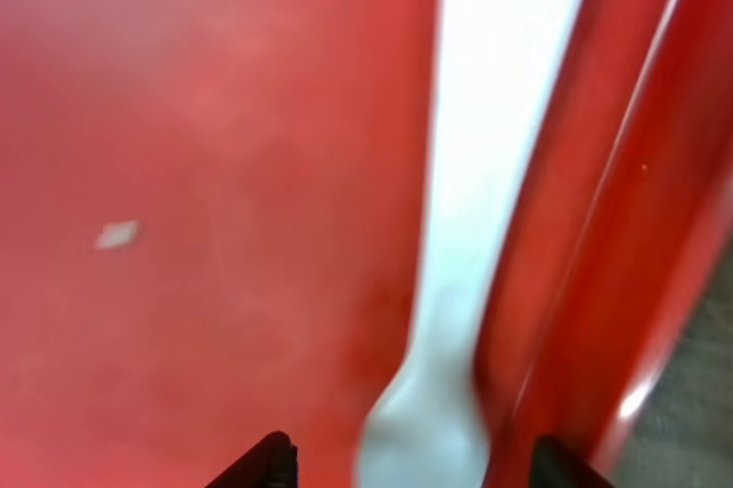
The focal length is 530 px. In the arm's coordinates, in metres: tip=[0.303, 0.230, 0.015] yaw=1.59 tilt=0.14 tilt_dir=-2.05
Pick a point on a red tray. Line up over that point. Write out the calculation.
Red tray: at (196, 103)
Going straight down, the gripper lands at: (415, 434)
Offset right in the image ≈ -0.041 m
Offset up in the image ≈ 0.060 m
Image right, in the arm's axes = (cos(yaw), sin(yaw)) = (cos(1.59), sin(1.59)) = (-0.019, 1.000)
Image up, in the arm's axes = (-sin(yaw), cos(yaw)) = (-1.000, -0.019)
Move = offset right × image right + offset up × image up = -0.041 × (-0.019, 1.000) + 0.060 × (-1.000, -0.019) = (-0.059, -0.042) m
Goal = tip + move = (0.303, 0.230) + (-0.059, -0.042) = (0.244, 0.188) m
Distance to move = √((-0.059)² + (-0.042)²) = 0.072 m
Lined up already (within 0.02 m)? 0.072 ≥ 0.02, so no
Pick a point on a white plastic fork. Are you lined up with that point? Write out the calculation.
White plastic fork: at (505, 10)
Going straight down, the gripper lands at: (415, 434)
Offset right in the image ≈ 0.012 m
Offset up in the image ≈ 0.074 m
Image right, in the arm's axes = (cos(yaw), sin(yaw)) = (cos(1.59), sin(1.59)) = (-0.019, 1.000)
Image up, in the arm's axes = (-sin(yaw), cos(yaw)) = (-1.000, -0.019)
Move = offset right × image right + offset up × image up = 0.012 × (-0.019, 1.000) + 0.074 × (-1.000, -0.019) = (-0.074, 0.011) m
Goal = tip + move = (0.303, 0.230) + (-0.074, 0.011) = (0.229, 0.241) m
Distance to move = √((-0.074)² + 0.011²) = 0.075 m
Lined up (within 0.02 m)? 0.075 ≥ 0.02, so no
